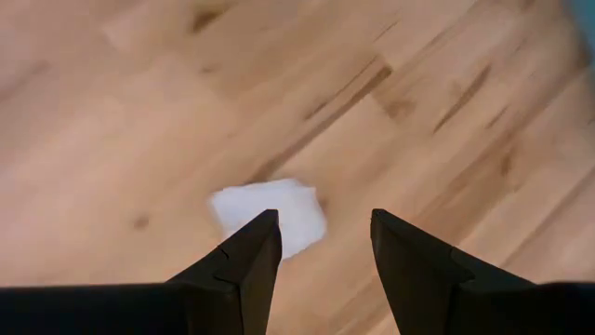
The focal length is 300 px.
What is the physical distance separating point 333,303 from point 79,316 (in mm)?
266

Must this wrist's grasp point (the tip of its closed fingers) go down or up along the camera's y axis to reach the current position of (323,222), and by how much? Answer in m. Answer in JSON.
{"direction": "down", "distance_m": 0.028}

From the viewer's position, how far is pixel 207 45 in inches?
9.93

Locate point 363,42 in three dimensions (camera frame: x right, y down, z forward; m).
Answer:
(0.059, -0.119, 0.280)

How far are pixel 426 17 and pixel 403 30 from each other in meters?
0.03

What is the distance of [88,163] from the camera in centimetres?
23.4

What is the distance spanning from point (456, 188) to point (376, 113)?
0.11 meters

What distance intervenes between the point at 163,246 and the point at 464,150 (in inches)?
11.55

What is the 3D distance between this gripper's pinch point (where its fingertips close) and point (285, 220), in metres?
0.16

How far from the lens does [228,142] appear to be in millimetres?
255

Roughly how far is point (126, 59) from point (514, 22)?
376mm

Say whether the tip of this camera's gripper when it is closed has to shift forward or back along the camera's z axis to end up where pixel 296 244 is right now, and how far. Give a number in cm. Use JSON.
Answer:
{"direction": "forward", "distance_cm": 15.4}

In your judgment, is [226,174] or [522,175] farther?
[522,175]

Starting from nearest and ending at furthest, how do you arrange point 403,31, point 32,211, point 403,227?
point 403,227 → point 32,211 → point 403,31

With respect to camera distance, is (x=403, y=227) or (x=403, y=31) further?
(x=403, y=31)

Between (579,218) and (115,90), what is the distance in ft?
1.56

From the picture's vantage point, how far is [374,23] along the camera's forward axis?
0.28 metres

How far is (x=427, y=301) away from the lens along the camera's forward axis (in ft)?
0.23

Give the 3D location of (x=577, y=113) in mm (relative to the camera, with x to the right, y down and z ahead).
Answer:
(304, -63, 326)

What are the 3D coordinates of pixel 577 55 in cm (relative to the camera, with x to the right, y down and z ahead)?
(30.3, -12.6, 32.6)

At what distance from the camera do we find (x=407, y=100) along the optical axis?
0.946 ft

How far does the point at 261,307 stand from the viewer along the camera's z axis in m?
0.08

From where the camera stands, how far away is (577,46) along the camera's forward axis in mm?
326

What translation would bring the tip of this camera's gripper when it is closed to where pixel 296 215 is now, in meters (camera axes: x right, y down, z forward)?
(-0.014, 0.020, 0.155)

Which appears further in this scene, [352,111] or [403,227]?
[352,111]

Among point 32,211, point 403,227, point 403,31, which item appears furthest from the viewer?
point 403,31

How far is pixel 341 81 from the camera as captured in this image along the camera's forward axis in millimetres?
275
